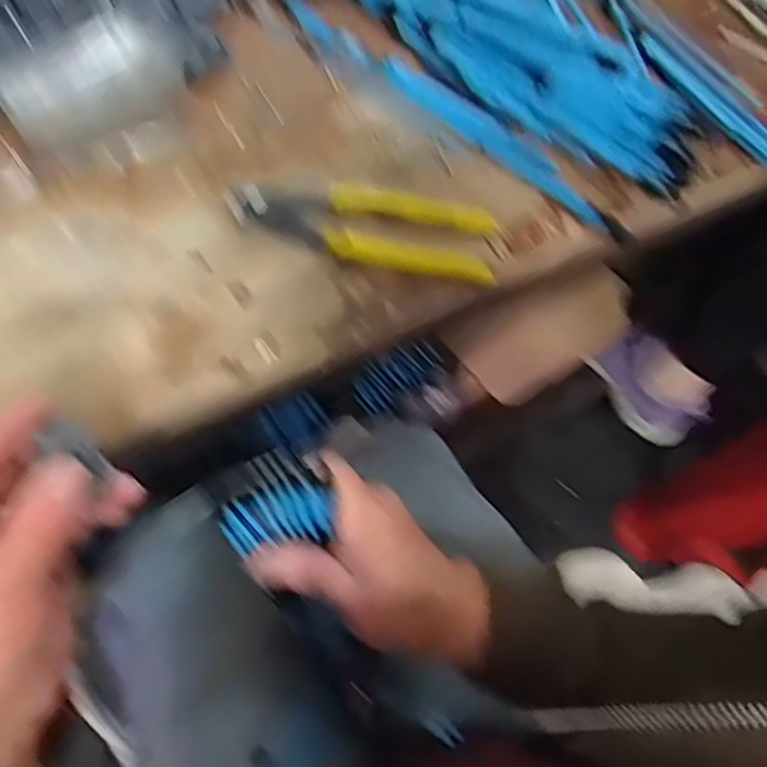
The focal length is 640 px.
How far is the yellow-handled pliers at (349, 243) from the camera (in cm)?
40.0
